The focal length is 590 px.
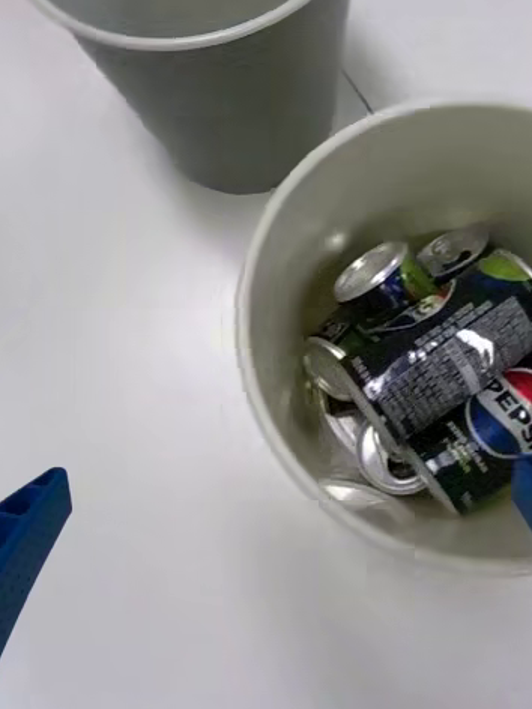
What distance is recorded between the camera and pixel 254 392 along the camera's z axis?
0.816 ft

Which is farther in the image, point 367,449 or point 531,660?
point 531,660

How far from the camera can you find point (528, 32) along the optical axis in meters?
0.513

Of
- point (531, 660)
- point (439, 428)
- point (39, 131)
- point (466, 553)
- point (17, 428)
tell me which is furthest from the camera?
point (39, 131)

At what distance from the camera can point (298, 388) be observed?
1.244 feet

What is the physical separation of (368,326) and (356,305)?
14 mm

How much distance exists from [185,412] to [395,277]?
228 mm

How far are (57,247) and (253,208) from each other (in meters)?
0.174

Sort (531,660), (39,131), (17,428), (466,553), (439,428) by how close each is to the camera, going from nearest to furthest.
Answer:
(466,553), (439,428), (531,660), (17,428), (39,131)

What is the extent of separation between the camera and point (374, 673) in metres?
0.436

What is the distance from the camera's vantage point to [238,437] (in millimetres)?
474

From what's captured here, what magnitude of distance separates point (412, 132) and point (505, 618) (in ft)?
1.160

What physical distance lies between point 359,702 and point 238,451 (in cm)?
19.8

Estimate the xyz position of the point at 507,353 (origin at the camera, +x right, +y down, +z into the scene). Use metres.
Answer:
(0.116, 0.000, 0.281)

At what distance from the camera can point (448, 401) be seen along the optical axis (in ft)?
0.921

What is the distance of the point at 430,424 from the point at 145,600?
0.283m

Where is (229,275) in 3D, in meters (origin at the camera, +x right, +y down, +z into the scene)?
(-0.031, -0.067, 0.499)

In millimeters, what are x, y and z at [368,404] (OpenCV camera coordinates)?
(48, 23, 277)

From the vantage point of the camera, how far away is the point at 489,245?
0.364m

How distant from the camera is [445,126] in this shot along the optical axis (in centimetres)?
27.9

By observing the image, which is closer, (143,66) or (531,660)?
(143,66)

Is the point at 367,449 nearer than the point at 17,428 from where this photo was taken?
Yes

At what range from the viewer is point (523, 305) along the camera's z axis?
27.7 centimetres
